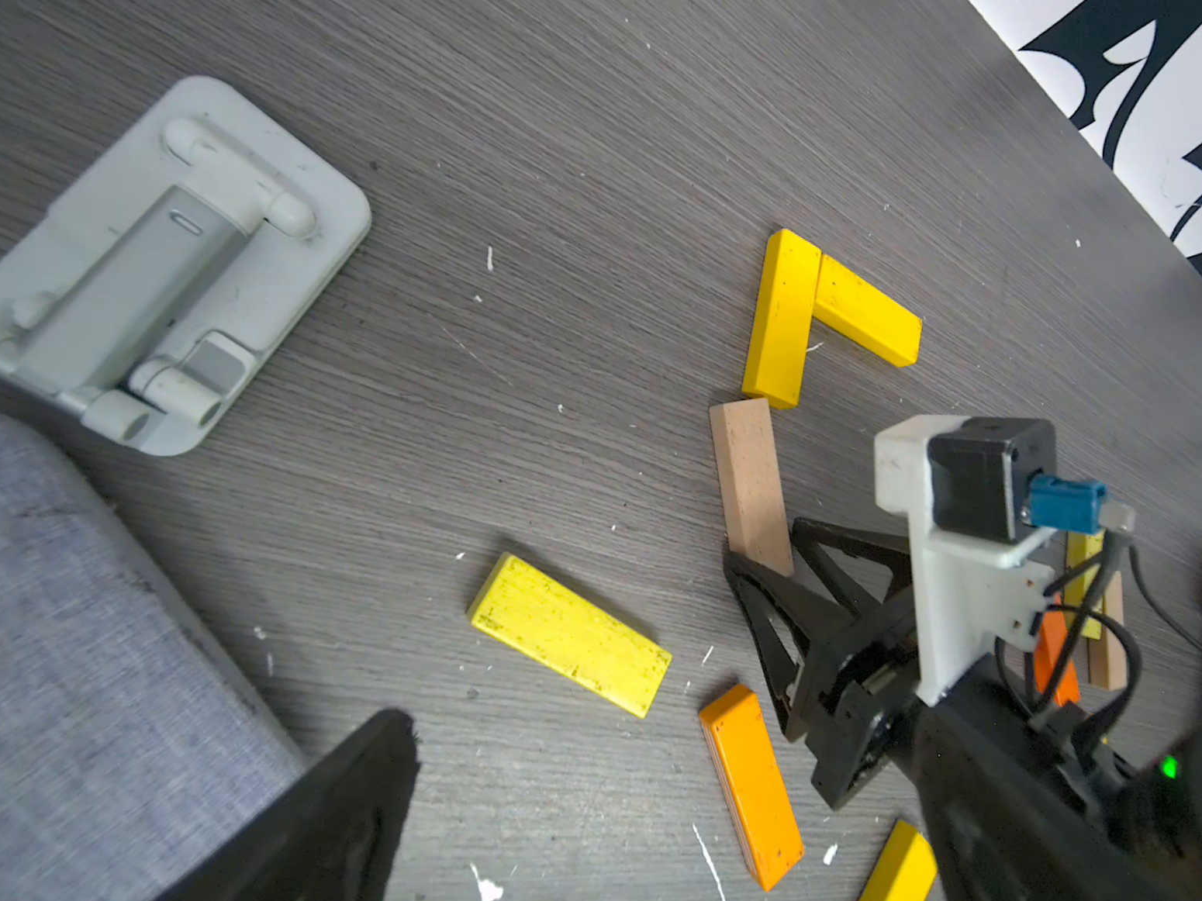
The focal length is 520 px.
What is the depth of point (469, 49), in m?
0.227
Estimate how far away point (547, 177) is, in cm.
23.9
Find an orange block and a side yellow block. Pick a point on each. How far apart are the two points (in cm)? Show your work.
Orange block: at (733, 719), depth ≈ 24.7 cm
Side yellow block: at (789, 273), depth ≈ 28.5 cm
Offset in the image plane ≈ 21.4 cm
Depth offset = 28.5 − 24.7 = 3.8 cm
Total distance = √(offset in the image plane² + depth offset²) = √(21.4² + 3.8²) = 21.7 cm
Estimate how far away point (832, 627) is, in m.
0.200
